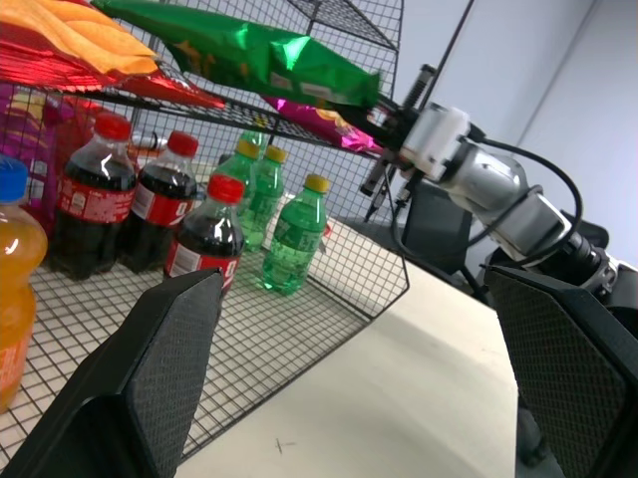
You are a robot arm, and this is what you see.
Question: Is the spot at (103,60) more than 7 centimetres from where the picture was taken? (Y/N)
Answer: Y

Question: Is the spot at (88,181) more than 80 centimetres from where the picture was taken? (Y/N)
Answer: N

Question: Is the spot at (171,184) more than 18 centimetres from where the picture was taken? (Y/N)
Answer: Y

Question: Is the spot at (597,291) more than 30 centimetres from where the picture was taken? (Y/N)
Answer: Y

